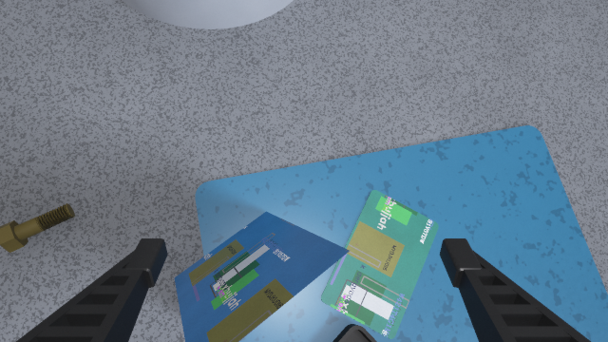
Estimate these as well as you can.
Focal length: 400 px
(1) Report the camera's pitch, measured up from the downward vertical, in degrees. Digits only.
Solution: 19
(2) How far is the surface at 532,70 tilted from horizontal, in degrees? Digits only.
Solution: 0
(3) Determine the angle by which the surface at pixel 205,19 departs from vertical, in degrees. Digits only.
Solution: 10
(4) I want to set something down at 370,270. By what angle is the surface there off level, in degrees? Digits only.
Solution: 0
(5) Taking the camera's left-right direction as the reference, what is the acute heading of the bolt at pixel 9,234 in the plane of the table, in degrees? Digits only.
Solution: 29
